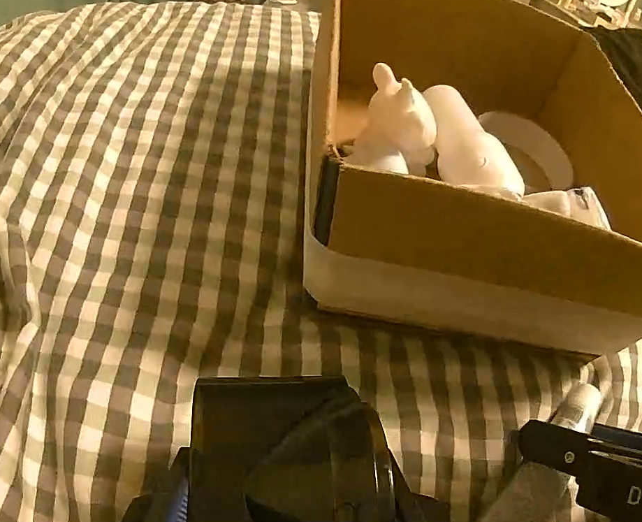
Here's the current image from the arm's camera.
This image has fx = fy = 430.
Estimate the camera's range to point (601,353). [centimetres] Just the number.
20.1

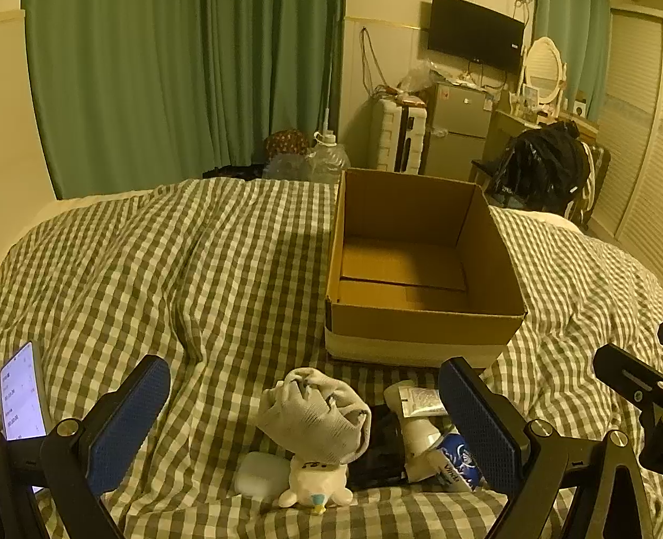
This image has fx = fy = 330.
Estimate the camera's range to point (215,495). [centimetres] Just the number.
22.5

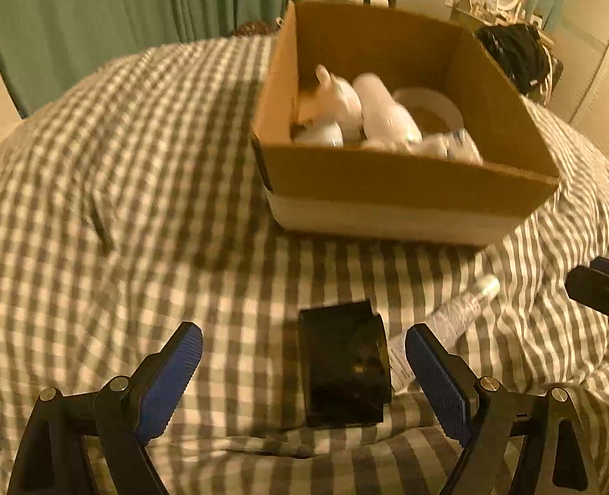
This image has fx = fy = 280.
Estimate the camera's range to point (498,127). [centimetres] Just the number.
17.8

